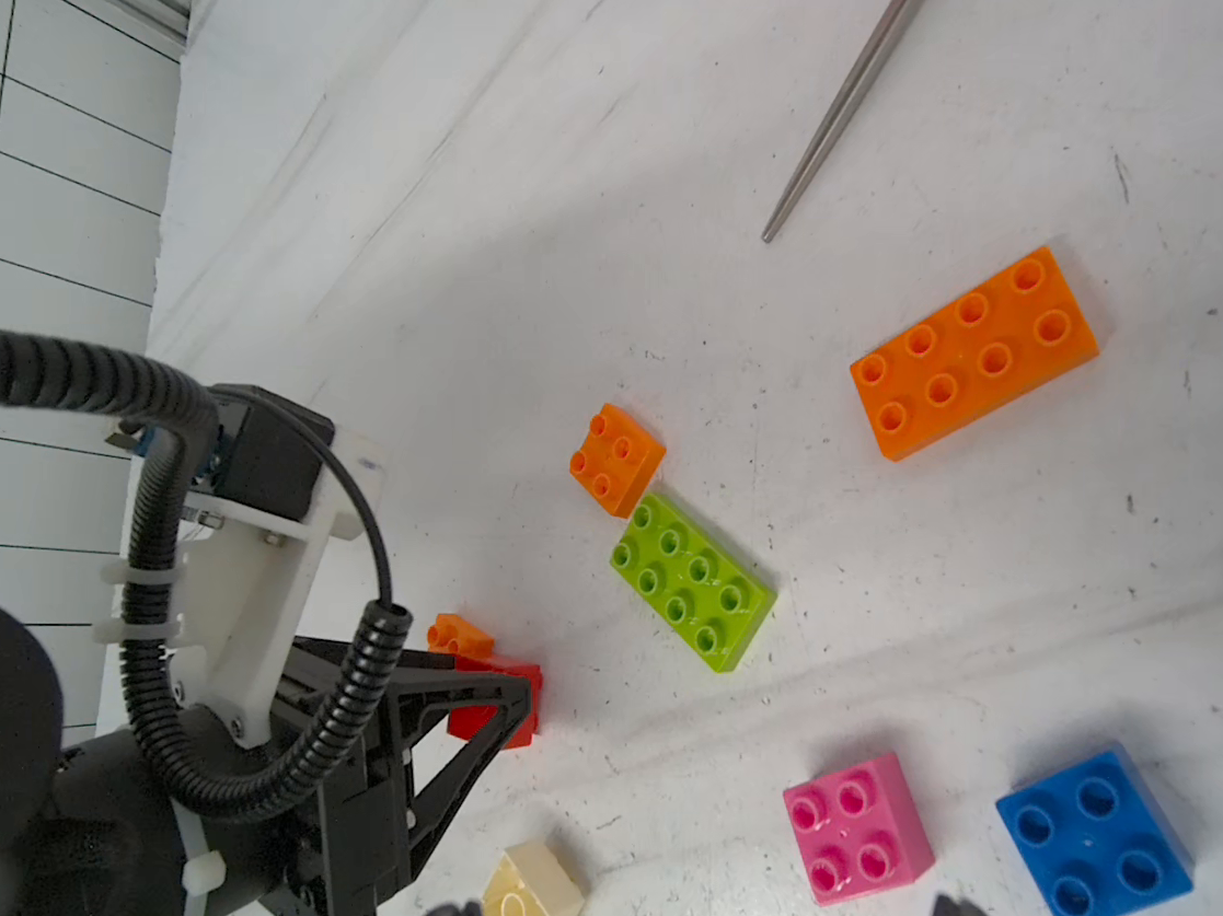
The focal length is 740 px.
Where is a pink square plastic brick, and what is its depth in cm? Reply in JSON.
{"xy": [853, 810], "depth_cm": 20.7}
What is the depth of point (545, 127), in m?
0.354
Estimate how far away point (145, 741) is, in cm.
19.1
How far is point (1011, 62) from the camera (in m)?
0.227
